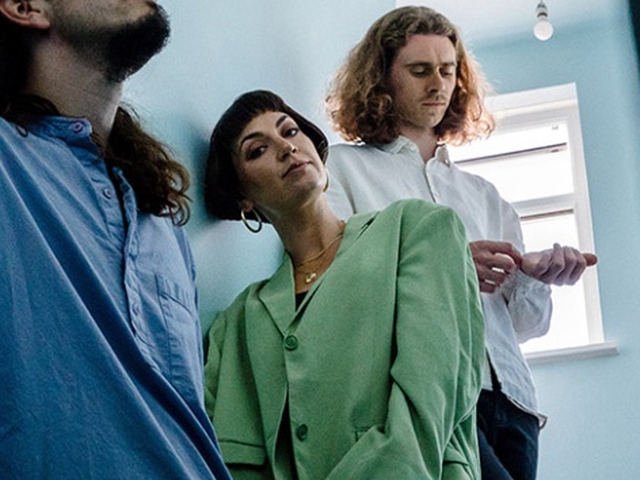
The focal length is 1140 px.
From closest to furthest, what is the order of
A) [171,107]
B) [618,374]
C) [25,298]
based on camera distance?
[25,298] → [171,107] → [618,374]

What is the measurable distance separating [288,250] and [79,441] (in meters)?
0.94

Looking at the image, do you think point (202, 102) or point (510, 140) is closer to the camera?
point (202, 102)

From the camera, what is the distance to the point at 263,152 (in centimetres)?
205

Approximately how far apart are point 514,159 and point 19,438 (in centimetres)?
380

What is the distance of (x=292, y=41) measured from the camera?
2722 millimetres

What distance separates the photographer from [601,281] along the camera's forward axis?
4133 mm

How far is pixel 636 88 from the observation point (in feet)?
1.10

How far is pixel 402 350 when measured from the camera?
1709 millimetres

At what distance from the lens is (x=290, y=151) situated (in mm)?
2030

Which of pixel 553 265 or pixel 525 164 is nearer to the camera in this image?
pixel 553 265

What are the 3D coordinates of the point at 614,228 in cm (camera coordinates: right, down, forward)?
(109, -4, 423)

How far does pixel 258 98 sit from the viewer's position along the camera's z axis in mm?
2130

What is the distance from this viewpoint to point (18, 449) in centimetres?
113

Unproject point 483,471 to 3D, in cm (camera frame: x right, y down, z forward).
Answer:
(27, 38, 190)

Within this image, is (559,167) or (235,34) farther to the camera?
(559,167)

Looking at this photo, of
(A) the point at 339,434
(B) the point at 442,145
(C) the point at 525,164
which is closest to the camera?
(A) the point at 339,434

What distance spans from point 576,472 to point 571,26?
189cm

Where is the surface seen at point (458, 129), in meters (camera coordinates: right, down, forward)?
(0.32, -0.26, 2.65)

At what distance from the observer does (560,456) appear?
12.7ft

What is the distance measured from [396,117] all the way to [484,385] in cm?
75

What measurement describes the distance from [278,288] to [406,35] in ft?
2.88

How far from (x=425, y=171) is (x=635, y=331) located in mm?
1857
